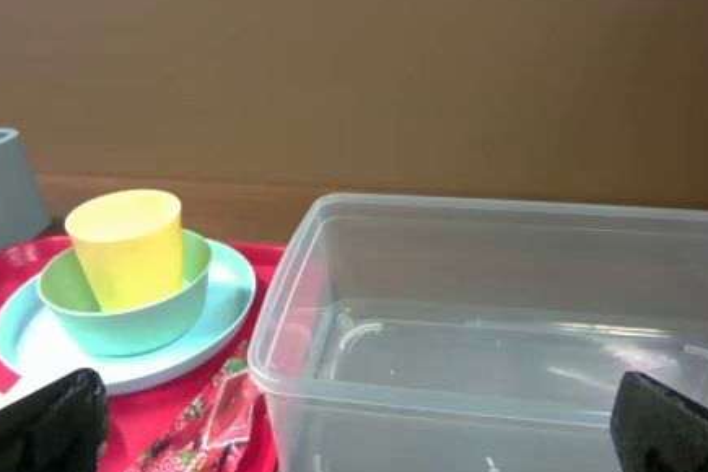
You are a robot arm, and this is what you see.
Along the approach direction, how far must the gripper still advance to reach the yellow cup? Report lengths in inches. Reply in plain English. About 10.2 inches along the axis.
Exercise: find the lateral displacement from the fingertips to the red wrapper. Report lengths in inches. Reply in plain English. About 3.6 inches left.
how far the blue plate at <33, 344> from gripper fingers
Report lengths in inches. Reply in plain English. The fingertips are 14.2 inches from the blue plate at <33, 344>.
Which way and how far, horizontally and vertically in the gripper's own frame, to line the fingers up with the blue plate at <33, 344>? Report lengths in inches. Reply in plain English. The alignment correction needed for the blue plate at <33, 344> in the gripper's frame is 9.0 inches left and 6.8 inches down.
